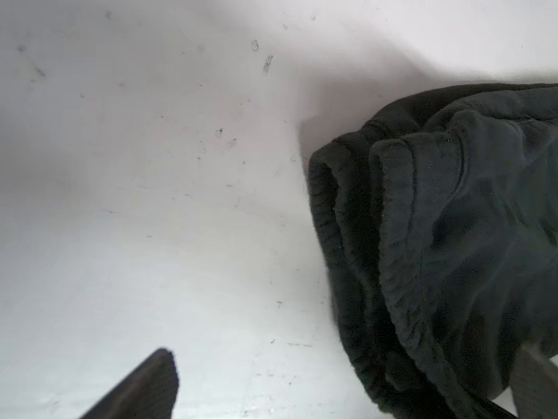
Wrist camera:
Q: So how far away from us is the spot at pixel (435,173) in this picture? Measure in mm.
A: Approximately 164 mm
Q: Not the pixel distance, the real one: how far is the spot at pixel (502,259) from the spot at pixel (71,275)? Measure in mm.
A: Approximately 285 mm
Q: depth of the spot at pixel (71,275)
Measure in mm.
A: Approximately 155 mm
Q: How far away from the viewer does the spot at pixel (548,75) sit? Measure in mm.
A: Approximately 379 mm
